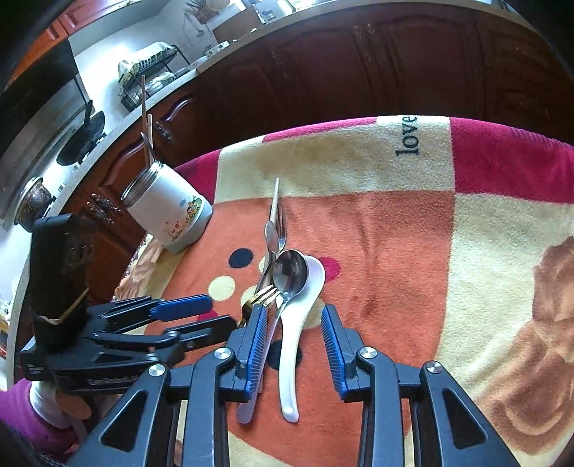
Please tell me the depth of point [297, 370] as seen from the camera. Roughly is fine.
Approx. 16 centimetres
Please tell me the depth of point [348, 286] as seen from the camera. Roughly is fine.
Approx. 18 centimetres
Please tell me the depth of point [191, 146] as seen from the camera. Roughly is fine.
Approx. 88 centimetres
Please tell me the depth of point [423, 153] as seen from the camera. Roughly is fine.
Approx. 17 centimetres
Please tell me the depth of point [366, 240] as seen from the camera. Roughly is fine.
Approx. 19 centimetres
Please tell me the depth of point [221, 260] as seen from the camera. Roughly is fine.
Approx. 27 centimetres
